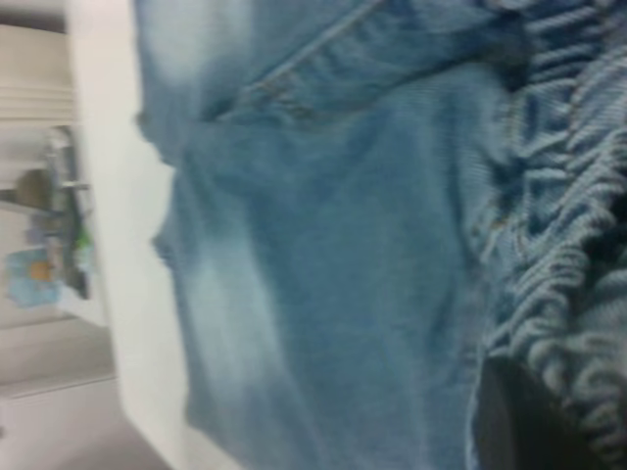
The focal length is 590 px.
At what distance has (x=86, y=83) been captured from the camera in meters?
0.816

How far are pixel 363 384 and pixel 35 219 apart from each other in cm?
254.0

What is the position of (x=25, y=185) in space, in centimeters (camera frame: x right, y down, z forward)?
(-115.6, -22.8, 246.3)

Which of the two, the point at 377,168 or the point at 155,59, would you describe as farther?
the point at 155,59

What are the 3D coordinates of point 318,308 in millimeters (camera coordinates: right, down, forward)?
(5, 34, 300)

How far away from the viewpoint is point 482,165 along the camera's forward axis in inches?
7.63

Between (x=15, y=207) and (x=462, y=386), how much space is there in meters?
2.440

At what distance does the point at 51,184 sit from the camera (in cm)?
231.3

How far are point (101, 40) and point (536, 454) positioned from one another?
0.717 m

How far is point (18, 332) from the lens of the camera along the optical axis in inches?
118.22

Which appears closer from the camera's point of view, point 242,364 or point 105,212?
point 242,364

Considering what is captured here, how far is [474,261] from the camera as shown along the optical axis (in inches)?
8.09

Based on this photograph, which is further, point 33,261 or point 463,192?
point 33,261

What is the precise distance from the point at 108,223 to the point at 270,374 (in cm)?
53.2

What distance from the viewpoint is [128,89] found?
2.010ft

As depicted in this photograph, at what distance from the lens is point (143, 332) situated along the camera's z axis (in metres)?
0.707

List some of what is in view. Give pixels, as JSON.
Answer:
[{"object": "gathered waistband", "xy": [567, 245]}]

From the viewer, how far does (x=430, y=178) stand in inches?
8.71
